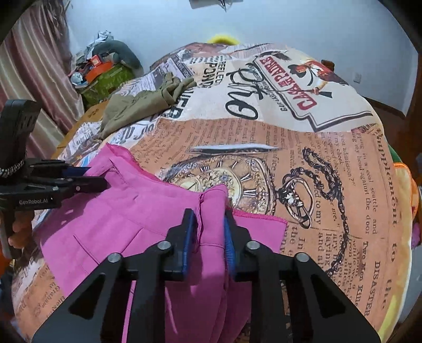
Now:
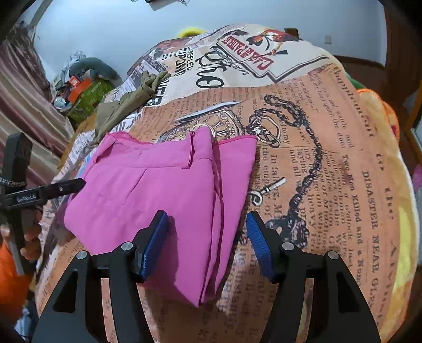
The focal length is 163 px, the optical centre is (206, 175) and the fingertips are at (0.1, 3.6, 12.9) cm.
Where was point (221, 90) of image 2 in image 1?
[255, 125]
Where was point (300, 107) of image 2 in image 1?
[337, 173]
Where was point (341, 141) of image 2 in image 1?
[367, 225]
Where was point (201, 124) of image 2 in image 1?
[225, 170]
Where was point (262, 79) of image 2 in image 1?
[301, 122]
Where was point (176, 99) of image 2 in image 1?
[198, 119]
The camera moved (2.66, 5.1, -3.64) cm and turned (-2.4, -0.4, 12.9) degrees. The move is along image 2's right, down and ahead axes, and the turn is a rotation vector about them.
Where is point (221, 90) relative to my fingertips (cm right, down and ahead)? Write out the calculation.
Match in image 1: (255, 125)
Lens distortion: large, but it has little effect on this depth
With the camera's turn undone = (255, 125) rotated by (2.4, 0.4, -12.9) degrees = (244, 107)
Parallax in x = 244 − 221 = 23 px
Pixels from centre = 244 − 206 = 38 px
Depth = (focal length × move right − pixels from centre × move ahead) ÷ parallax = (163 × 2.66 − 38 × (-3.64)) ÷ 23 = (433.58 − (-138.32)) ÷ 23 = 571.9 ÷ 23 = 24.9 cm
Right of the camera ≈ 2.7 cm
Down from the camera ≈ -14.4 cm
From the fingertips = (right, down, depth) − fingertips = (2.7, -14.4, 24.9) − (0.1, 3.6, 12.9) = (2.6, -18.0, 12.0) cm
Is that point where the fingertips would close? no
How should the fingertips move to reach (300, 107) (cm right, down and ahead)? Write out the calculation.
Match in image 1: (337, 173)
Lens distortion: too large to triangulate
Depth by eye ≈ 18.8 cm
Right of the camera ≈ 13.3 cm
Down from the camera ≈ -9.6 cm
From the fingertips = (right, down, depth) − fingertips = (13.3, -9.6, 18.8) − (0.1, 3.6, 12.9) = (13.2, -13.2, 5.9) cm
Is that point where the fingertips would close? no
